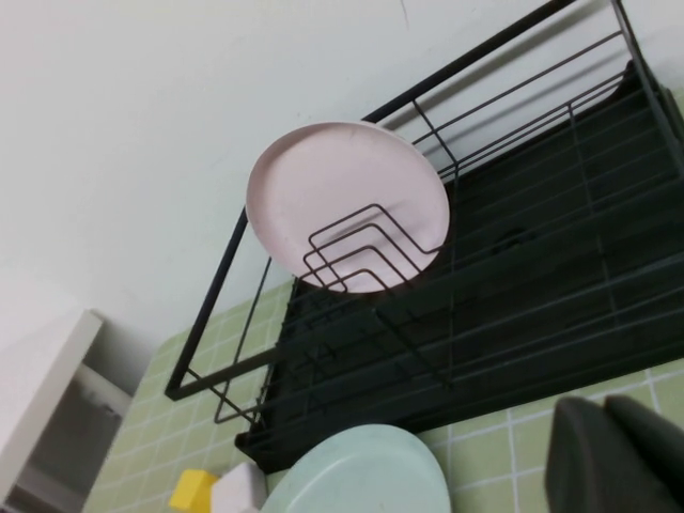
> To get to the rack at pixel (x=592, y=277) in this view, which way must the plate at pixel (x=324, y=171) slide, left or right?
right
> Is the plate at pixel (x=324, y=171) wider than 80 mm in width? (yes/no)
yes
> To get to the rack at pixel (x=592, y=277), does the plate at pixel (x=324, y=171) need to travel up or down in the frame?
down
